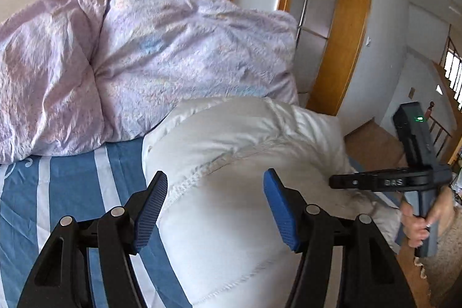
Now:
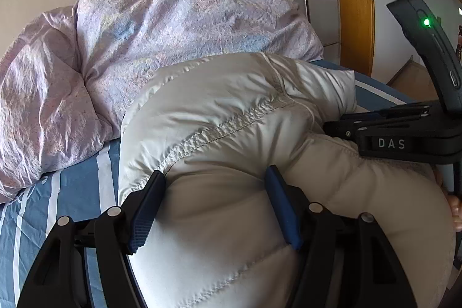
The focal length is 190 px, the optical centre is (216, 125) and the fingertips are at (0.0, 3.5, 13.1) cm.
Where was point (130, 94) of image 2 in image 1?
[141, 107]
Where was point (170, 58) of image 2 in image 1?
[186, 88]
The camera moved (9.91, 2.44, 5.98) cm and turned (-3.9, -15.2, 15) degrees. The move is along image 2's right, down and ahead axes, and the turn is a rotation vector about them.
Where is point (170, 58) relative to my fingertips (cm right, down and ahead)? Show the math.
In image 1: (186, 88)
Lens distortion: small
With the camera's turn undone = (186, 88) rotated by (3.9, 15.2, -15) degrees = (226, 78)
Parallax in x = 226 − 170 = 56 px
Pixels from centre = 226 − 216 = 10 px
Depth = (focal length × move right − pixels from centre × move ahead) ÷ parallax = (190 × 9.91 − 10 × 5.98) ÷ 56 = (1882.9 − 59.8) ÷ 56 = 1823.1 ÷ 56 = 32.6 cm
Right of the camera ≈ -8.3 cm
Down from the camera ≈ -12.3 cm
From the fingertips = (right, down, depth) − fingertips = (-8.3, -12.3, 32.6) − (0.0, 3.5, 13.1) = (-8.3, -15.8, 19.5) cm
Between the fingers? no
